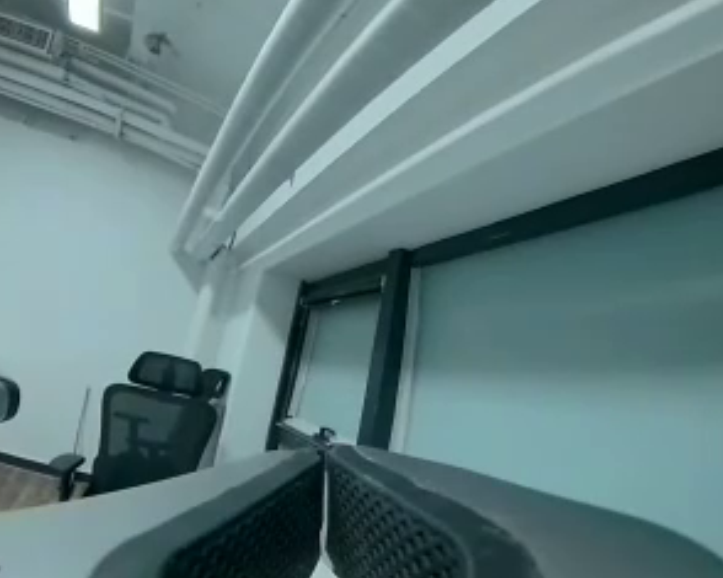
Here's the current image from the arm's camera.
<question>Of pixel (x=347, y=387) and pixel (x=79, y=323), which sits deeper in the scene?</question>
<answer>pixel (x=79, y=323)</answer>
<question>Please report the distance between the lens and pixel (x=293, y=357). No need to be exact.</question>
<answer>about 2.2 m</answer>
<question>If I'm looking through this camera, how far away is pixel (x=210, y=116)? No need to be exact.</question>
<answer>about 2.9 m</answer>
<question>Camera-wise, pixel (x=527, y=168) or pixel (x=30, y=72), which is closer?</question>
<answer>pixel (x=527, y=168)</answer>
